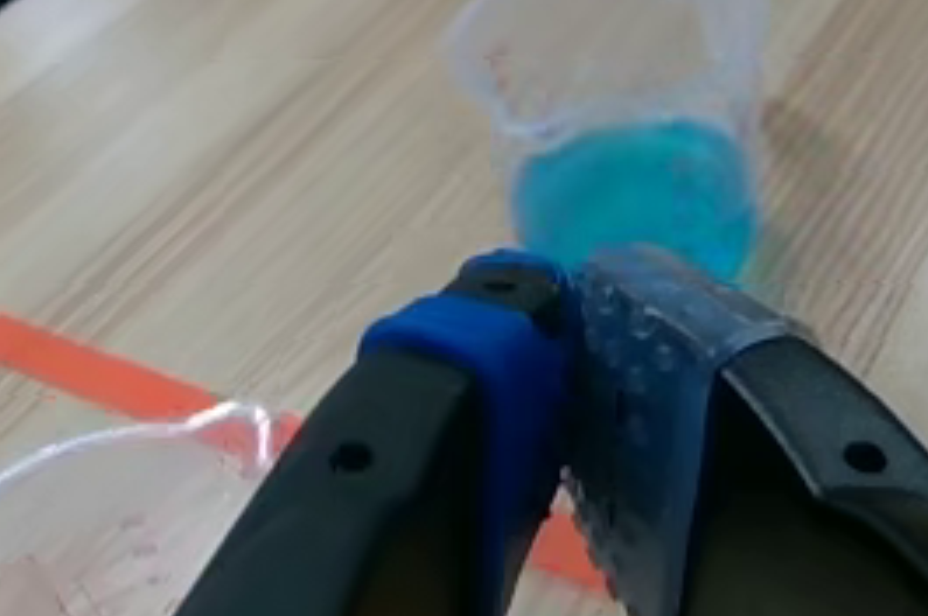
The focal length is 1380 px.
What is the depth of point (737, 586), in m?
0.09
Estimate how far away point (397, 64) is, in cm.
56.9
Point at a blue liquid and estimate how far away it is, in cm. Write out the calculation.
Pixel: (646, 183)
Edge pixels: (512, 181), (753, 204)
Span in the image = √((753 - 512)² + (204 - 181)²) = 242 px
Actual span ≈ 7.3 cm
Depth = focal length · actual span / span in the image = 1380 · 7.3 / 242 = 41.6 cm
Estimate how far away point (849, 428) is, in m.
0.08
